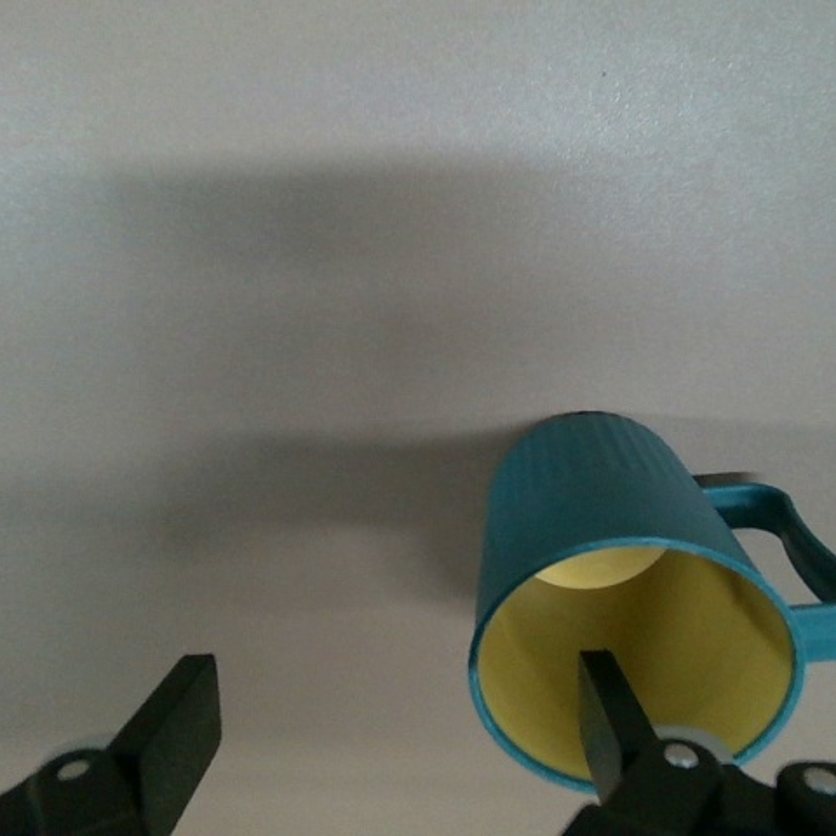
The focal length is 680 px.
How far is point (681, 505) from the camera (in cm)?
18.4
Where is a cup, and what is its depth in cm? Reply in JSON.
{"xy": [687, 619], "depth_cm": 22.0}
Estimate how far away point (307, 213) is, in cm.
22.9
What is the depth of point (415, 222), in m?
0.23
